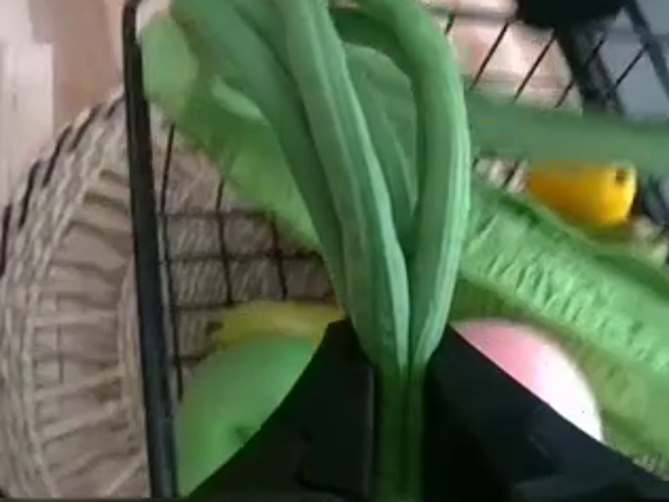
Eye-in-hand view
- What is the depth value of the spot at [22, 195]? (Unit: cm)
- 31.9cm.
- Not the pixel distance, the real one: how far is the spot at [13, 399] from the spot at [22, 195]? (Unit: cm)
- 9.5cm.
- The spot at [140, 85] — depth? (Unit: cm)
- 23.2cm.
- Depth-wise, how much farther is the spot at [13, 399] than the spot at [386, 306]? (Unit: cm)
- 19.2cm.
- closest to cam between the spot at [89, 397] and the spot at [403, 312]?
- The spot at [403, 312].
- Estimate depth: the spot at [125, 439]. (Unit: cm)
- 29.2cm.
